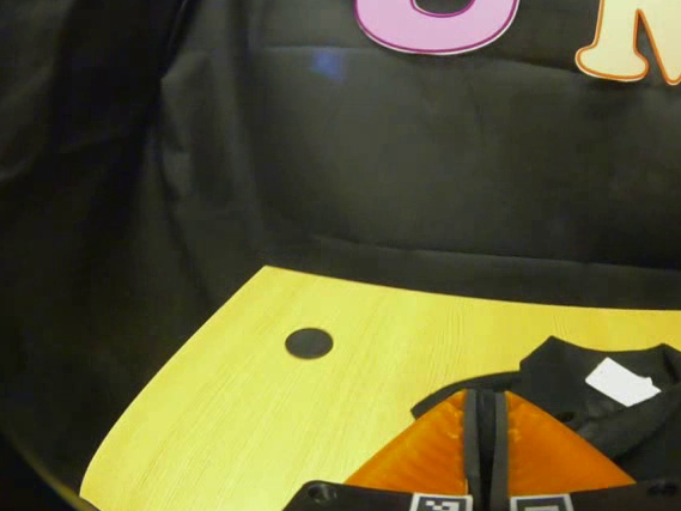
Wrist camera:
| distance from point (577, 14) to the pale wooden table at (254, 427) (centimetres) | 65.3 |
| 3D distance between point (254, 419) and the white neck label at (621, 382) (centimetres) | 34.4 |
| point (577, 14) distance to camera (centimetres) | 33.8 |
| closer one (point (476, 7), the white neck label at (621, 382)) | white neck label at (621, 382) |
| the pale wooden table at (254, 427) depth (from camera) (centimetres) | 28.6 |
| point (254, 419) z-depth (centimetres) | 29.5 |
